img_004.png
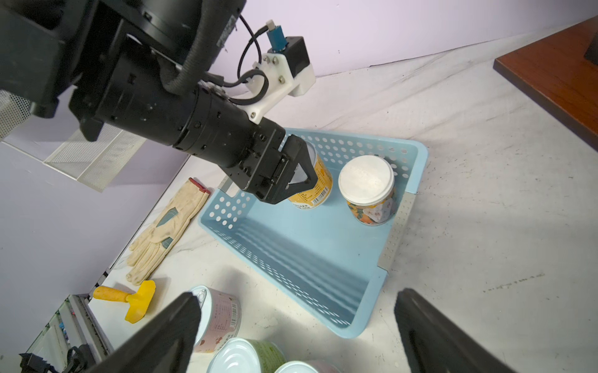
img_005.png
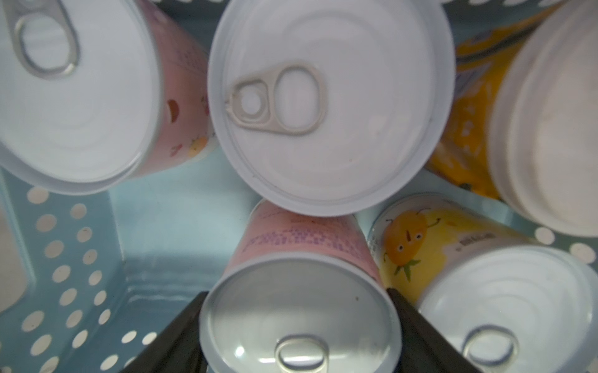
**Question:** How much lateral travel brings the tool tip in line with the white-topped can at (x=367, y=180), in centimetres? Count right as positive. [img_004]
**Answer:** 8.6

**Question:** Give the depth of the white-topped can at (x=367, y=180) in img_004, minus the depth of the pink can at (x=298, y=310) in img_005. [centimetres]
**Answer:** 18.5

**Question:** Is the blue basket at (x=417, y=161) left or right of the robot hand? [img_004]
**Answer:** right

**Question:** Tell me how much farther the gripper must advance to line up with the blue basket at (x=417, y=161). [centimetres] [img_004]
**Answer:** 15.5

